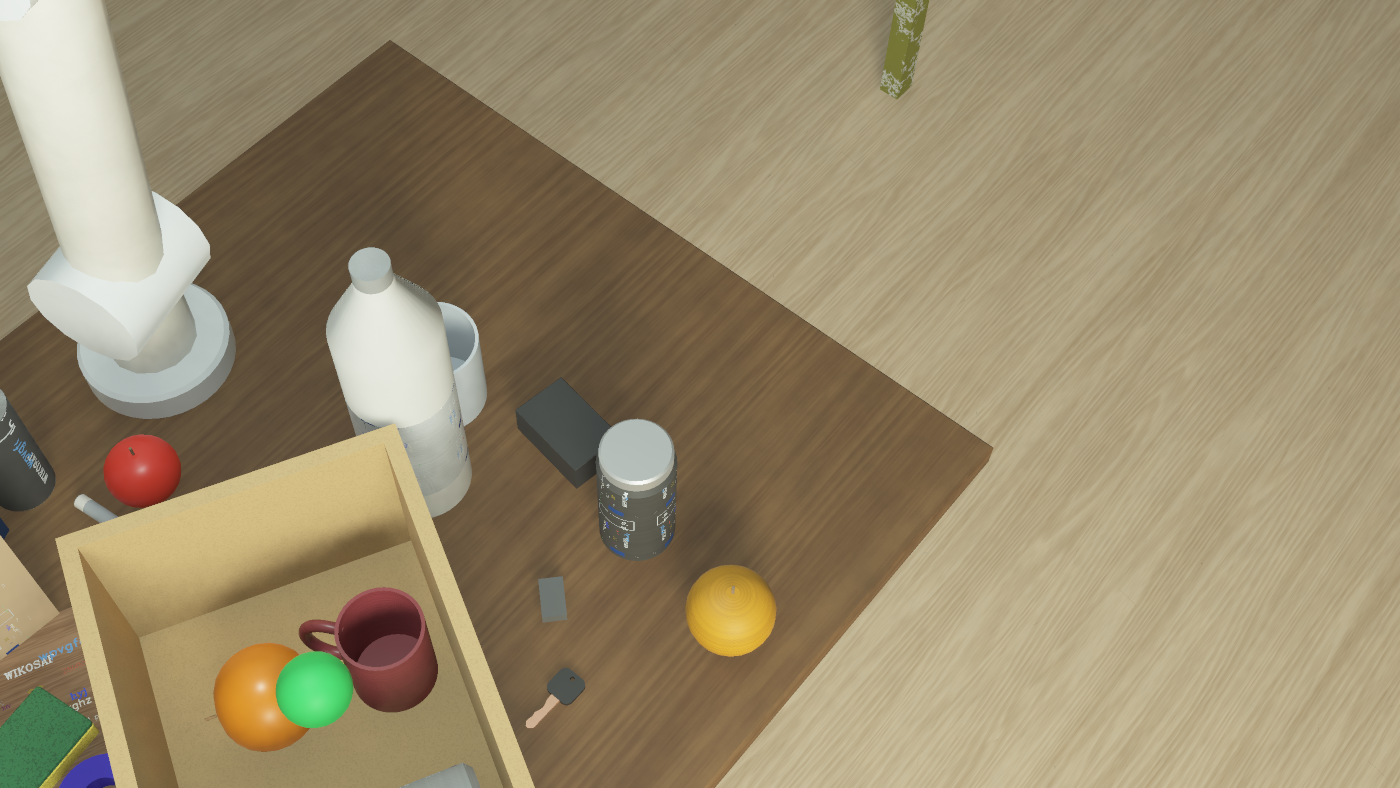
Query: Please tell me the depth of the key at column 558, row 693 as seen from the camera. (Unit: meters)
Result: ~1.29 m.
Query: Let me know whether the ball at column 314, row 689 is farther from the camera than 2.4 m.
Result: No.
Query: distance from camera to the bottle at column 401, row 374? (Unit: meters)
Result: ~1.18 m.
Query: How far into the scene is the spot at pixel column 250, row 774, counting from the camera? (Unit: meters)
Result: ~1.25 m.
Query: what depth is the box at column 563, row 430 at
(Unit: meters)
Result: ~1.39 m.
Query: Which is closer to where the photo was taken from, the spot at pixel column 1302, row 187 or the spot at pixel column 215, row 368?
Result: The spot at pixel column 215, row 368.
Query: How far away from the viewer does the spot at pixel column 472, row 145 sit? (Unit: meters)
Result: ~1.60 m.
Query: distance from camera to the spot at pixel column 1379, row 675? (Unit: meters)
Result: ~2.12 m.
